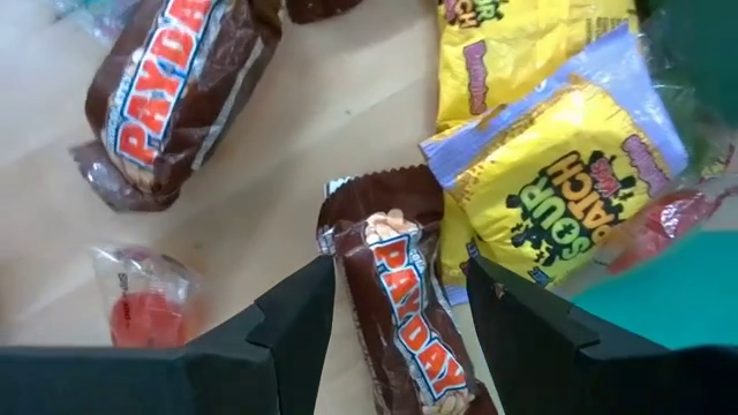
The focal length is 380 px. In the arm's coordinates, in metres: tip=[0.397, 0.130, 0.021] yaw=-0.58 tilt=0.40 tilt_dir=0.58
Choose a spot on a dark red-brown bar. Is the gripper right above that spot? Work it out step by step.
Dark red-brown bar: pixel (406, 302)
Going straight down, the gripper lands at: (405, 275)
Gap right in the image ≈ 0.000 m
Gap up in the image ≈ -0.008 m
Image right, in the arm's axes = (cos(yaw), sin(yaw)) = (cos(-0.58), sin(-0.58)) = (0.836, -0.548)
Image up, in the arm's axes = (-sin(yaw), cos(yaw)) = (0.548, 0.836)
Move = gap right × image right + gap up × image up = 0.000 × (0.836, -0.548) + (-0.008) × (0.548, 0.836) = (-0.004, -0.007) m
New position = tip + move = (0.397, 0.130) + (-0.004, -0.007) = (0.393, 0.123) m
Distance to move = √((-0.004)² + (-0.007)²) = 0.008 m
Lined up (within 0.02 m)? 0.008 < 0.02, so yes
